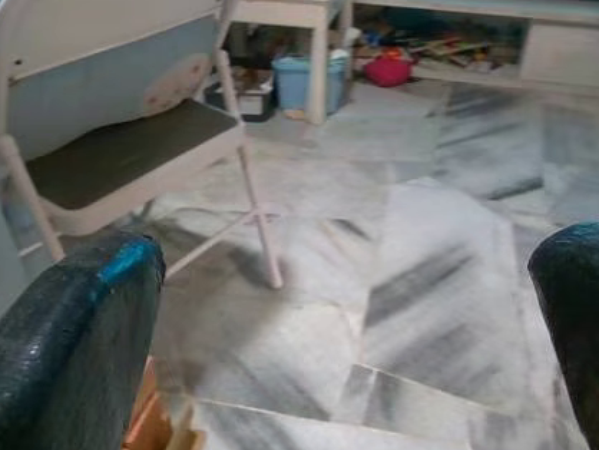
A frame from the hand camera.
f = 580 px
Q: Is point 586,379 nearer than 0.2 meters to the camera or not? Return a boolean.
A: true
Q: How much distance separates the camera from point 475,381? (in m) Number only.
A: 1.041
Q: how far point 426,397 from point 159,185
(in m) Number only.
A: 0.576
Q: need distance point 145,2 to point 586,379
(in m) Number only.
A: 0.789
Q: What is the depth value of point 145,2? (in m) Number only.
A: 0.766
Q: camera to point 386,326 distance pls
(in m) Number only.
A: 1.149
